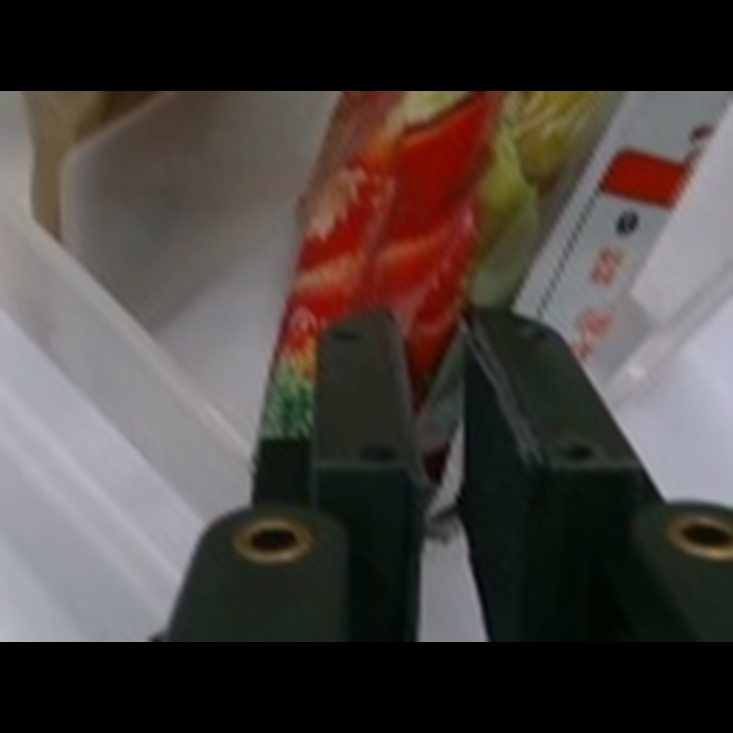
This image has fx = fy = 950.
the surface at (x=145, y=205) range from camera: 175 mm
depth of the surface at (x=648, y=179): 125 mm
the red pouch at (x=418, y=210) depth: 120 mm
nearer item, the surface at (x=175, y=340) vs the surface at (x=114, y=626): the surface at (x=114, y=626)
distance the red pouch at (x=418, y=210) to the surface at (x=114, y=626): 99 mm
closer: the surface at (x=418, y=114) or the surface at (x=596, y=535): the surface at (x=596, y=535)
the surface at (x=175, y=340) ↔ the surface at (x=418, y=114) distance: 97 mm
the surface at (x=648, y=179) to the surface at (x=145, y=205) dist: 94 mm
